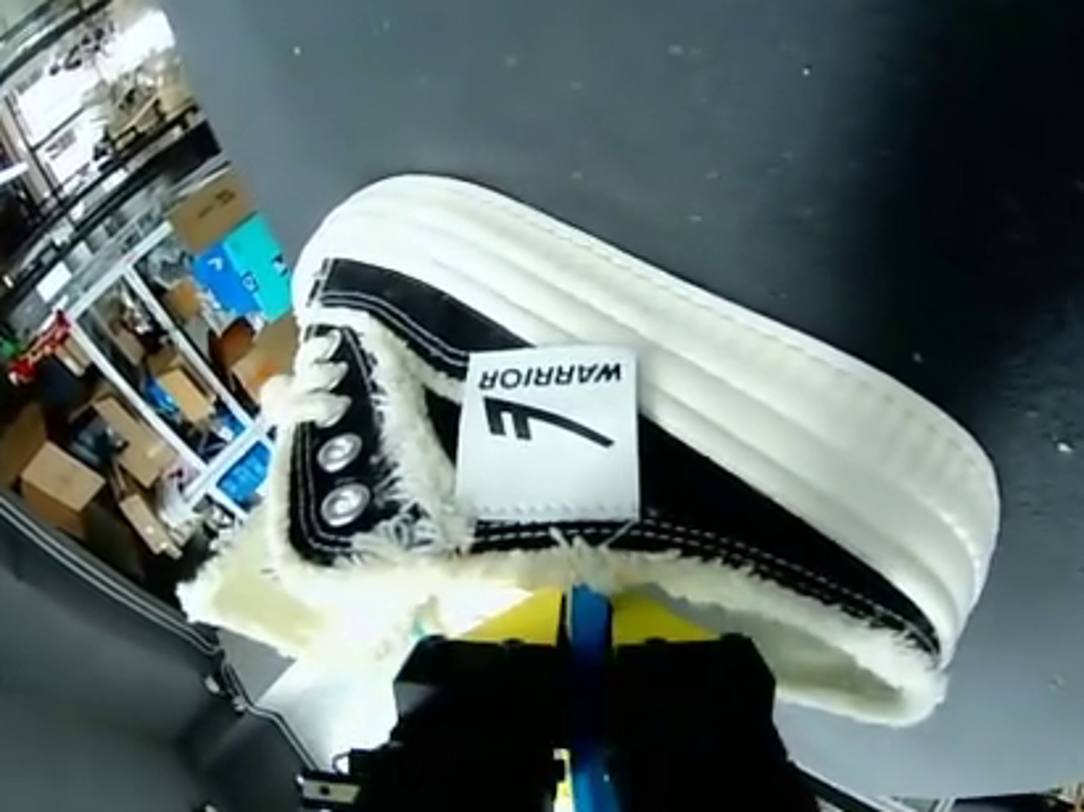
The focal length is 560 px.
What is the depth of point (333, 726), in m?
2.78
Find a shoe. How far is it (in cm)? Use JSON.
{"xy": [818, 507], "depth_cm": 9.1}
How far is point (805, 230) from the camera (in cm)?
9.3
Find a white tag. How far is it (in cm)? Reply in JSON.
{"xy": [549, 420], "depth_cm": 10.5}
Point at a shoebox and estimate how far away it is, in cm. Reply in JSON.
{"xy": [214, 209], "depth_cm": 120.6}
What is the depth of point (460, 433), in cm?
10.9
